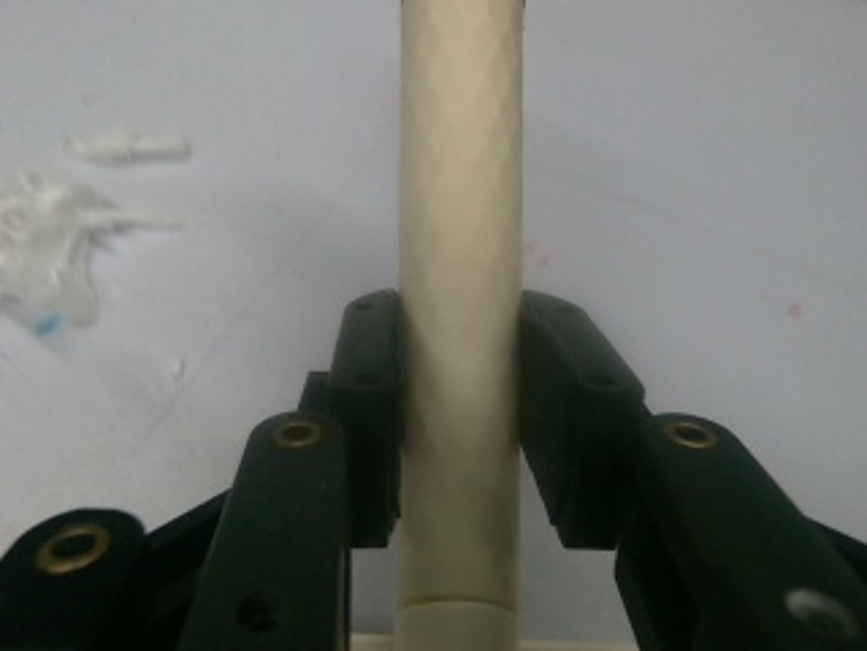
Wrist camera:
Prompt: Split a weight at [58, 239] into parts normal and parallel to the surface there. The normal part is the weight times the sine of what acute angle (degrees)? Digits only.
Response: 90

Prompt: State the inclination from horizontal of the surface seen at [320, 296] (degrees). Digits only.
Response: 0

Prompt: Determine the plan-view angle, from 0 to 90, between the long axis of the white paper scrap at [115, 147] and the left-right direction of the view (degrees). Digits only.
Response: 1

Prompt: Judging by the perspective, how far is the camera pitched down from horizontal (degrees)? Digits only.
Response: 61

